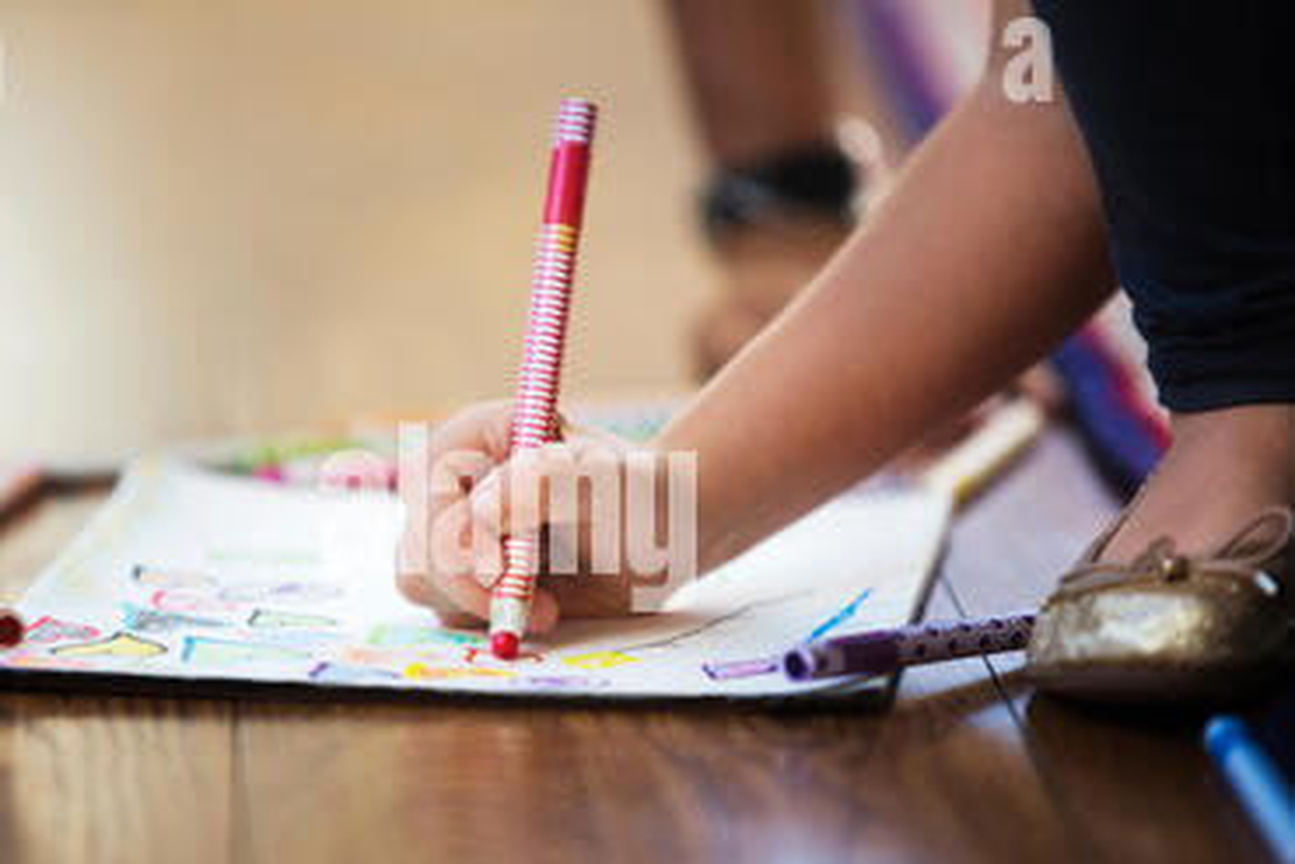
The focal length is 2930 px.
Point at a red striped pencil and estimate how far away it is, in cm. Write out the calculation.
Location: (540, 358)
Edges: (505, 659), (575, 99)
Apparent size = √((575 - 505)² + (659 - 99)²) = 564 px
True size ≈ 16.9 cm
Depth = focal length · true size / apparent size = 2930 · 16.9 / 564 = 87.8 cm
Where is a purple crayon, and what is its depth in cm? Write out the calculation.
Location: (908, 648)
Edges: (782, 666), (1030, 631)
Apparent size = √((1030 - 782)² + (666 - 631)²) = 250 px
True size ≈ 7.3 cm
Depth = focal length · true size / apparent size = 2930 · 7.3 / 250 = 85.6 cm
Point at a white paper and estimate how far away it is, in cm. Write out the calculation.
Location: (362, 634)
Edges: (26, 599), (922, 599)
Apparent size = 922 - 26 = 896 px
True size ≈ 28.6 cm
Depth = focal length · true size / apparent size = 2930 · 28.6 / 896 = 93.5 cm
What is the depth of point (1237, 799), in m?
0.794
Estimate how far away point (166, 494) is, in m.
1.064
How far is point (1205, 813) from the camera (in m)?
0.790
